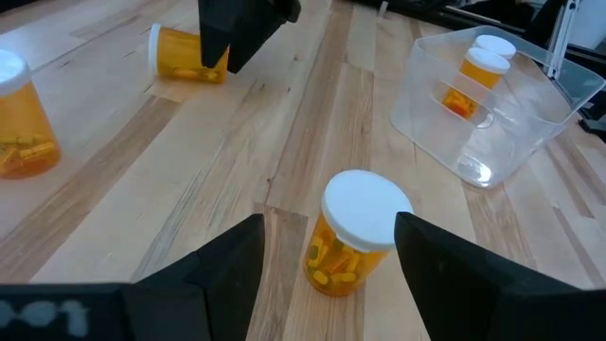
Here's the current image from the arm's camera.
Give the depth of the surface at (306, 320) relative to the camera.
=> ~175 mm
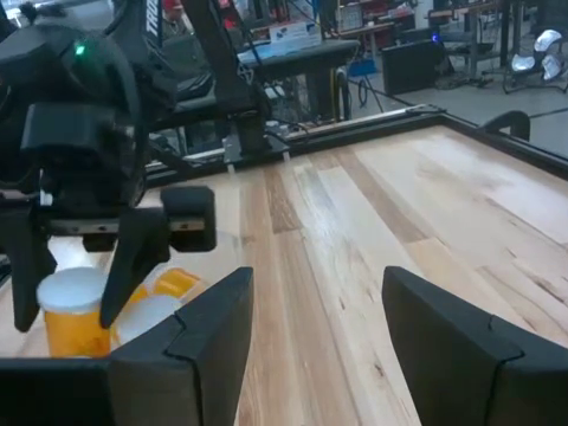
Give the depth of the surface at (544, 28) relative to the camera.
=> ~3595 mm
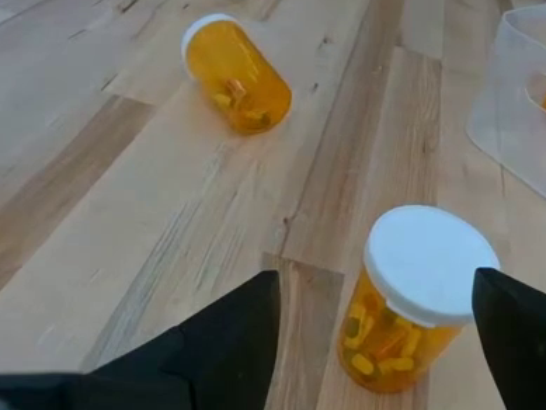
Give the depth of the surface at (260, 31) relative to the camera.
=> ~383 mm
